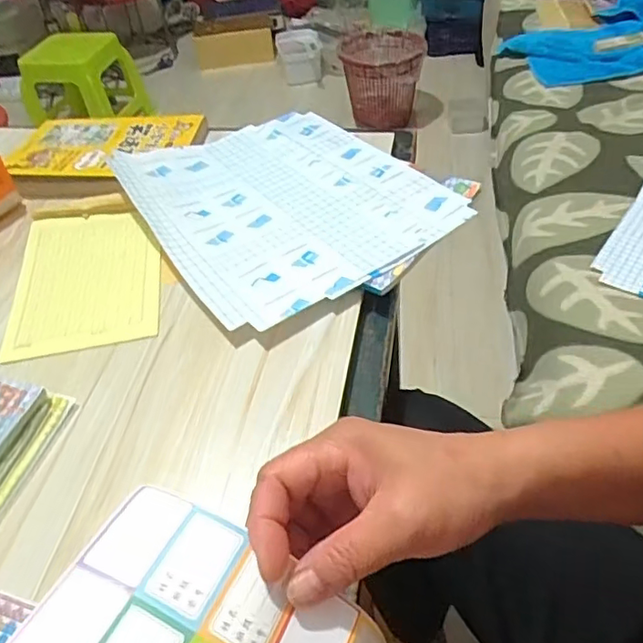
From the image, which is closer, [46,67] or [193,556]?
[193,556]

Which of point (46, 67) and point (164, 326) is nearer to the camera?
point (164, 326)

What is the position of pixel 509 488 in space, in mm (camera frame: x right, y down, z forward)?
(83, 74, 254)

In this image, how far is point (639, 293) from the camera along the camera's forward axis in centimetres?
66.8

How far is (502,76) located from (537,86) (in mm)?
108

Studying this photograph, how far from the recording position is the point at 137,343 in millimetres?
475

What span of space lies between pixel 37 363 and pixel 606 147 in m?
0.87

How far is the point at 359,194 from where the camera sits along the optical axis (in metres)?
0.57

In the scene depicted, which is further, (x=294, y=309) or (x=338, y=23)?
(x=338, y=23)

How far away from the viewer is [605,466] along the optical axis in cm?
27.0

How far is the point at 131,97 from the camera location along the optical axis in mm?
2047

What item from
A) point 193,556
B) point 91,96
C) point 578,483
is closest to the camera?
point 193,556

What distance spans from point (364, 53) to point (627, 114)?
1.10 m

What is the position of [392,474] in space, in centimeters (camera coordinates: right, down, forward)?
(3.1, 6.6, 24.6)

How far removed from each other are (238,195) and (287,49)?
1.80m

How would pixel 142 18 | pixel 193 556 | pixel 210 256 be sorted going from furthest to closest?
pixel 142 18
pixel 210 256
pixel 193 556

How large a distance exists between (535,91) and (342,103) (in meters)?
1.31

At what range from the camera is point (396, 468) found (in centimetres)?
24.7

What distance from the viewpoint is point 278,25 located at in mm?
2489

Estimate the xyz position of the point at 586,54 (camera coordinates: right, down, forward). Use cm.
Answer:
(51.2, -51.6, 110.5)

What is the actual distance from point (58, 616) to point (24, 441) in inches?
8.61

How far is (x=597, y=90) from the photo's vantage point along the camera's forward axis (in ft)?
3.32

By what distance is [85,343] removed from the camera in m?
0.47
